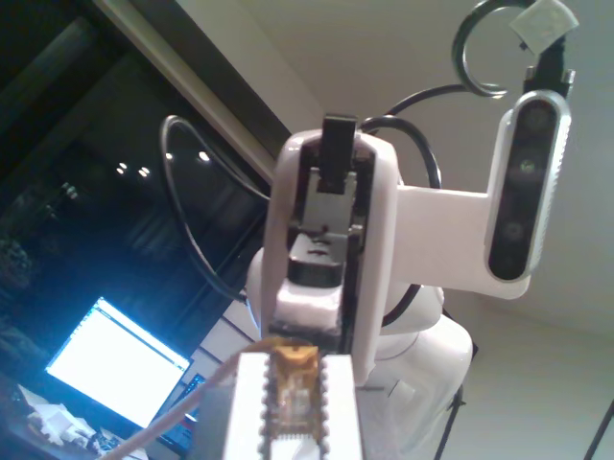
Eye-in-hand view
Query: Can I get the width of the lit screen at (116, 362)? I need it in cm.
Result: approximately 27.3 cm
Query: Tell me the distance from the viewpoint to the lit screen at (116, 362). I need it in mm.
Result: approximately 1993 mm
